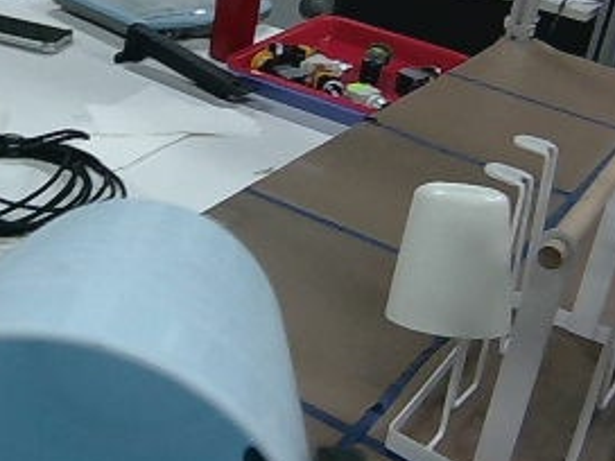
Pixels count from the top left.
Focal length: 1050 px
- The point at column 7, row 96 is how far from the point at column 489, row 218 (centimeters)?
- Approx. 77.9 cm
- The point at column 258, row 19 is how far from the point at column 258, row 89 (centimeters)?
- Approx. 16.5 cm
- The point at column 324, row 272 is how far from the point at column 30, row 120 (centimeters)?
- Approx. 48.8 cm
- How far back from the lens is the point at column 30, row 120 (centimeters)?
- Approx. 117.4 cm
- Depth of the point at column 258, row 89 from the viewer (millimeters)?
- Approx. 1327 mm
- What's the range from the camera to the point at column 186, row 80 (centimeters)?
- Approx. 135.7 cm
